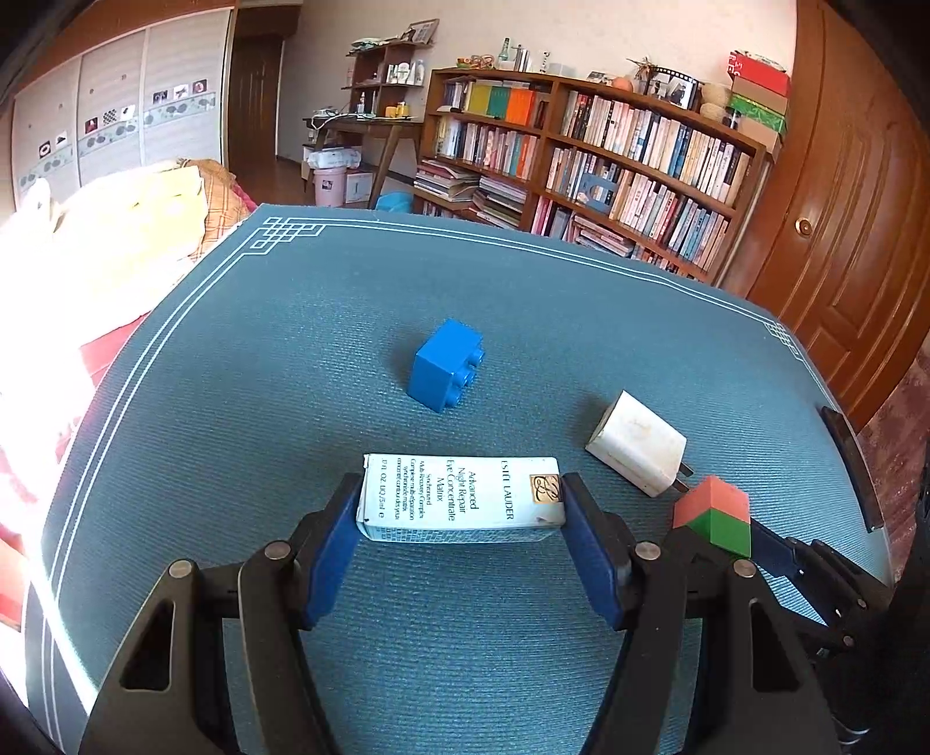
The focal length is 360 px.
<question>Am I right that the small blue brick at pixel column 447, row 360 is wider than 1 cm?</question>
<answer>yes</answer>
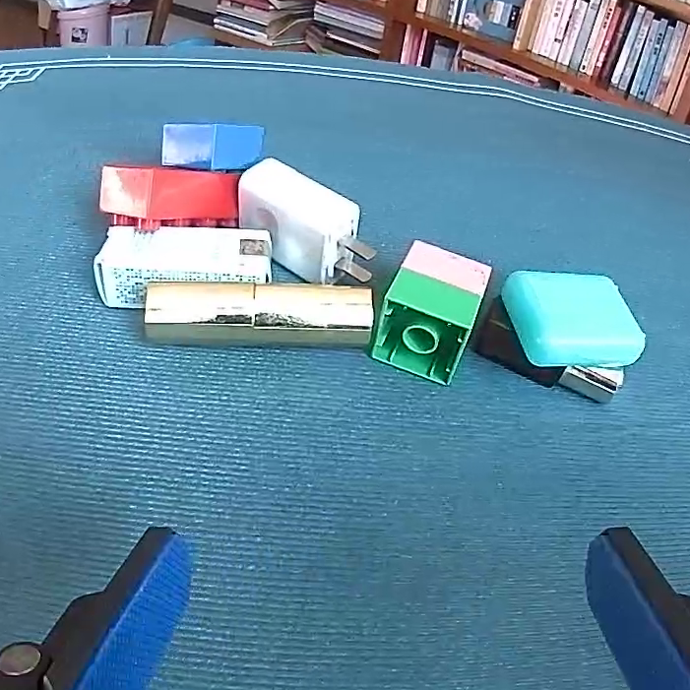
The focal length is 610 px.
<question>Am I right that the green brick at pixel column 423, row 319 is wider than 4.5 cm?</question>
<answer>no</answer>
